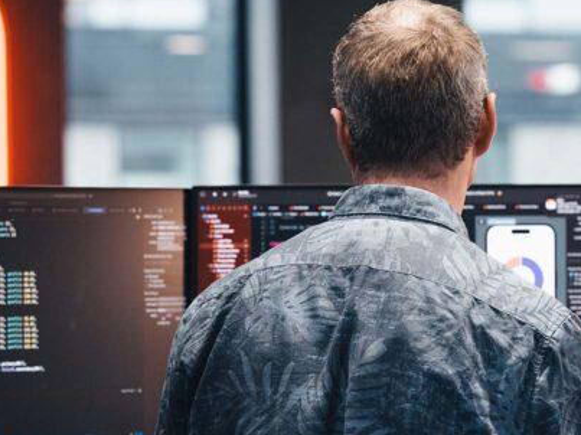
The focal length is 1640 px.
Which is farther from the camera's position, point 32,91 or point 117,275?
point 32,91

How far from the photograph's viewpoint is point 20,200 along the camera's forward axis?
2.41m

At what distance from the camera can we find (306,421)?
171 centimetres

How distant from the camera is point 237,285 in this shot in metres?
1.79

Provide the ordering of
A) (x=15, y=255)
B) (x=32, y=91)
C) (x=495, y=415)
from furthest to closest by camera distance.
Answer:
(x=32, y=91), (x=15, y=255), (x=495, y=415)

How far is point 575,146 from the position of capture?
323 inches

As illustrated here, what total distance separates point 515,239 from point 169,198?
0.57 meters

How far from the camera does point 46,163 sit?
23.0 feet

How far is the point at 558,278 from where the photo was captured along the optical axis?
266 cm

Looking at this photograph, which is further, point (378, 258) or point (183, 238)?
point (183, 238)

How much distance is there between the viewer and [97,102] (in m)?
7.44

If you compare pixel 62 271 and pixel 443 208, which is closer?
pixel 443 208

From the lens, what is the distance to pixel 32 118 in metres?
7.04

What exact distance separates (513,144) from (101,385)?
5871 mm

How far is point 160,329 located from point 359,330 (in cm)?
84

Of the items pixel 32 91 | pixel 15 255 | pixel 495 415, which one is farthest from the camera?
pixel 32 91

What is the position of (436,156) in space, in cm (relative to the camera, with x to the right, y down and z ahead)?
(15, -7, 176)

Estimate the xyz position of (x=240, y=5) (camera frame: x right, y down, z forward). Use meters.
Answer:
(-0.24, -0.99, 7.67)

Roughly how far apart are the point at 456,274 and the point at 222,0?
608 cm

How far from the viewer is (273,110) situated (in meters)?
7.38

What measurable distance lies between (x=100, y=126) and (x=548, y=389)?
590 cm

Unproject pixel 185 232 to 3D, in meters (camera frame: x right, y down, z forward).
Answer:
(-0.16, 0.02, 2.52)

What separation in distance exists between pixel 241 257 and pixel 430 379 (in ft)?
2.96
